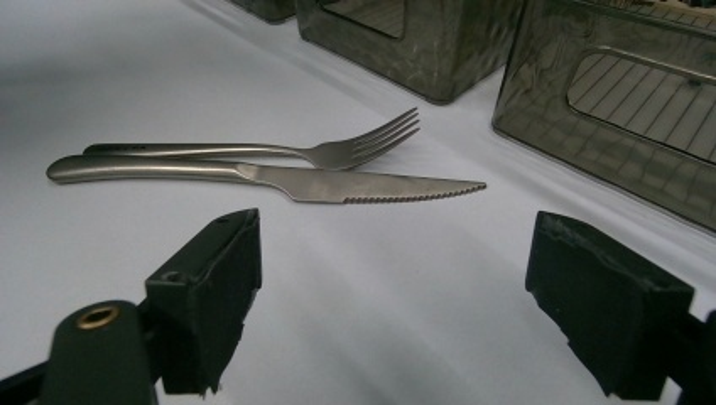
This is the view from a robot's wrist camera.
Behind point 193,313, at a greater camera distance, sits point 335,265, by 92 mm.
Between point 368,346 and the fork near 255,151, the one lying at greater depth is the fork near 255,151.
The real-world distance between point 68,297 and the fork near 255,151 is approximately 107 mm.
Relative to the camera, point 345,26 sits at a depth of 251 mm.
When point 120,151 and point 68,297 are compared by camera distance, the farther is point 120,151.
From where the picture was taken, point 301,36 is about 297 mm away.
